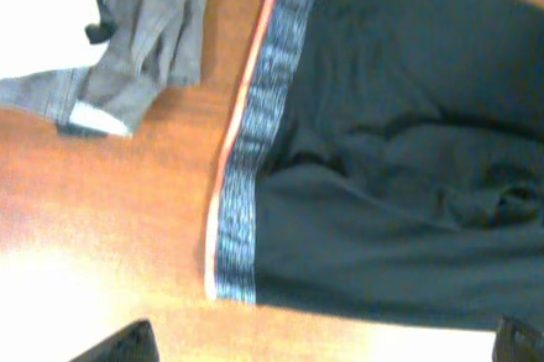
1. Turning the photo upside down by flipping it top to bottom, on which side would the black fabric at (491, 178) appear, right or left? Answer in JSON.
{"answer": "right"}
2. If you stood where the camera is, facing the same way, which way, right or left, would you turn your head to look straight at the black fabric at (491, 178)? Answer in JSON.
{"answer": "right"}
